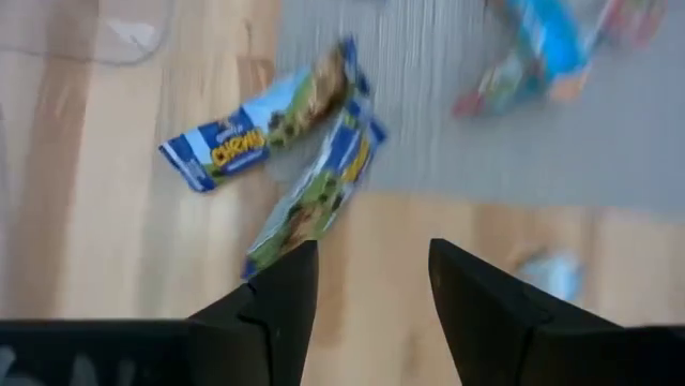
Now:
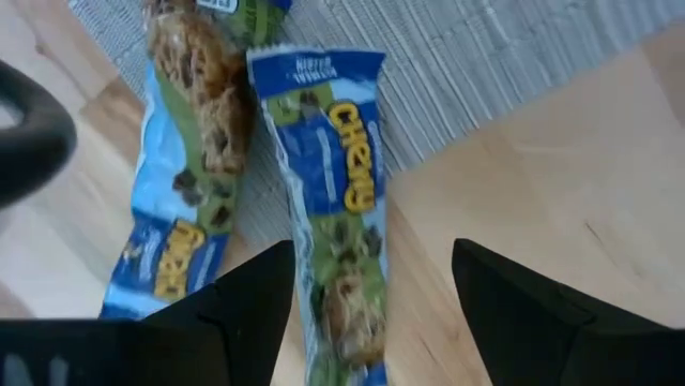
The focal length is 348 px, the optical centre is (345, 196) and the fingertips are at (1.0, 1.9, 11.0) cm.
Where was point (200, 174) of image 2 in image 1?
[288, 118]
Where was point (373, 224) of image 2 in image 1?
[344, 192]
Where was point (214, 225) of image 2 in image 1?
[271, 143]
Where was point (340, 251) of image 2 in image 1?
[324, 192]
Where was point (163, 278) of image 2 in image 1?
[224, 147]
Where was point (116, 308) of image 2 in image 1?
[187, 142]
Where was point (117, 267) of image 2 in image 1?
[209, 125]
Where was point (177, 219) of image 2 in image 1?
[257, 127]
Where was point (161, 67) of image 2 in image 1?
[311, 72]
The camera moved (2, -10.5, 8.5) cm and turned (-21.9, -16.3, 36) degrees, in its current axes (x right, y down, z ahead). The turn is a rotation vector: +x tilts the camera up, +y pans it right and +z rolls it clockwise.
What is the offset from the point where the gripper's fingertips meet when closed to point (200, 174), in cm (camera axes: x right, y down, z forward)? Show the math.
Same point in image 1: (288, 118)
Lens distortion: small
Without the rotation = (288, 118) rotated by (21.9, 16.3, -36) degrees = (297, -3)
Parallax in y = -3 - 174 = -177 px
Pixels from centre = -3 - 196 = -199 px
Depth = (focal length · move down - pixels from centre · move ahead) / parallax = (348 · (-10.5) - (-199) · 8.5) / (-177) = (-3654 - (-1691.5)) / (-177) = -1962.5 / (-177) = 11.1 cm
Right of the camera = (x - centre x) · depth / focal length = (200 - 345) · 11.1 / 348 = -4.6 cm
Down from the camera = (y - centre y) · depth / focal length = (174 - 196) · 11.1 / 348 = -0.7 cm
From the fingertips = (right, down, depth) - fingertips = (-4.6, -0.7, 11.1) - (1.0, 1.9, 11.0) = (-5.6, -2.6, 0.1) cm
If I closed now, would that point be between the fingertips? no
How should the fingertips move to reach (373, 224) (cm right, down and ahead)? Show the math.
Same point in image 1: (344, 192)
Lens distortion: small
Without the rotation = (344, 192) rotated by (21.9, 16.3, -36) degrees = (397, 26)
Parallax in y = 26 - 224 = -198 px
Pixels from centre = 26 - 196 = -170 px
Depth = (focal length · move down - pixels from centre · move ahead) / parallax = (348 · (-10.5) - (-170) · 8.5) / (-198) = (-3654 - (-1445)) / (-198) = -2209 / (-198) = 11.2 cm
Right of the camera = (x - centre x) · depth / focal length = (373 - 345) · 11.2 / 348 = 0.9 cm
Down from the camera = (y - centre y) · depth / focal length = (224 - 196) · 11.2 / 348 = 0.9 cm
From the fingertips = (right, down, depth) - fingertips = (0.9, 0.9, 11.2) - (1.0, 1.9, 11.0) = (-0.1, -1.0, 0.2) cm
If I closed now, would that point be between the fingertips? maybe
